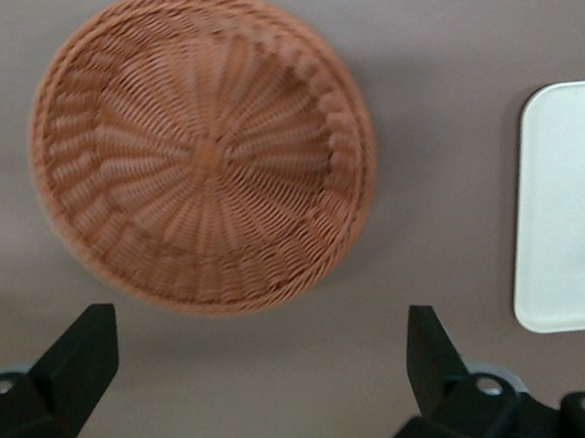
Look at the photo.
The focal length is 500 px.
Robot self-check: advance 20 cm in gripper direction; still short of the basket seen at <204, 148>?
Yes.
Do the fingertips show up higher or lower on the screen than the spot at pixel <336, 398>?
Higher.
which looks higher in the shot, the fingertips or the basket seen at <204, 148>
The basket seen at <204, 148>.
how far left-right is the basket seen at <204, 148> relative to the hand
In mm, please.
77 mm to the left.
